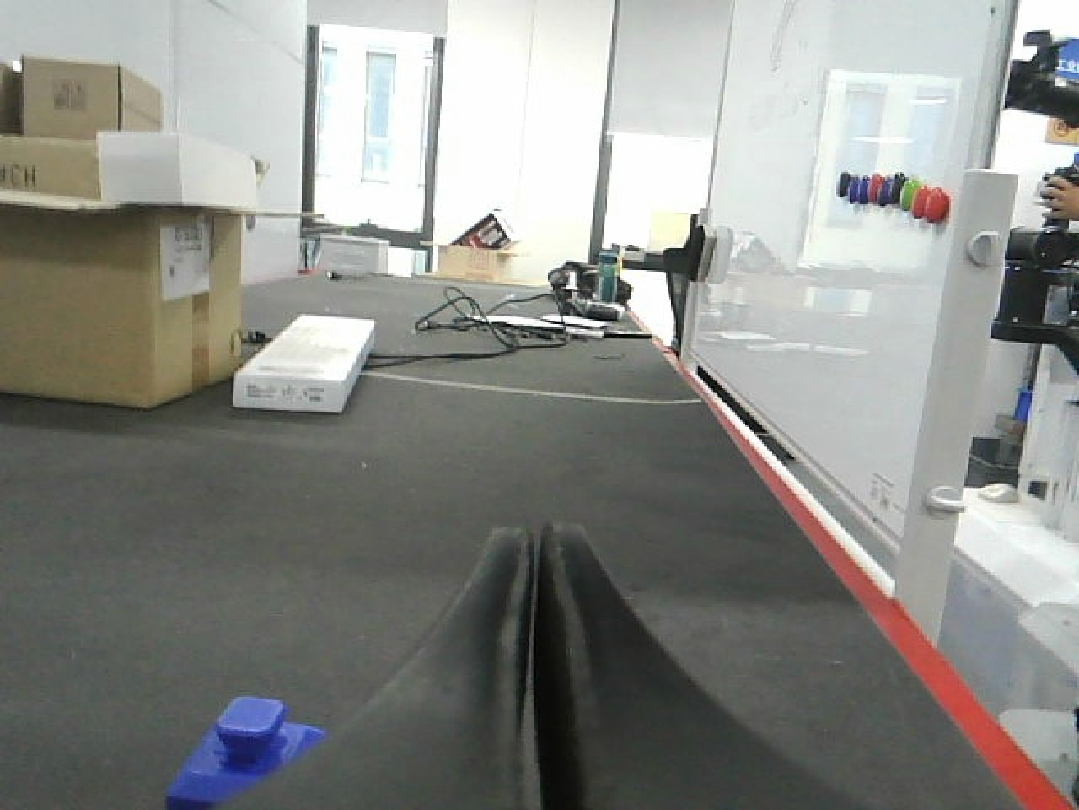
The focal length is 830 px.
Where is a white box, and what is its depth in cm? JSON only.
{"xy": [309, 367], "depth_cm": 115.1}
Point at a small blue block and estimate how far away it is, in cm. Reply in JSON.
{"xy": [248, 743], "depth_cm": 30.2}
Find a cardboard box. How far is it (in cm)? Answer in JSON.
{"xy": [73, 100], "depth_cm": 119.1}
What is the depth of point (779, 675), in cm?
54.3
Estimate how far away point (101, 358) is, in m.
1.025
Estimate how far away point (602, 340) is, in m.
2.009
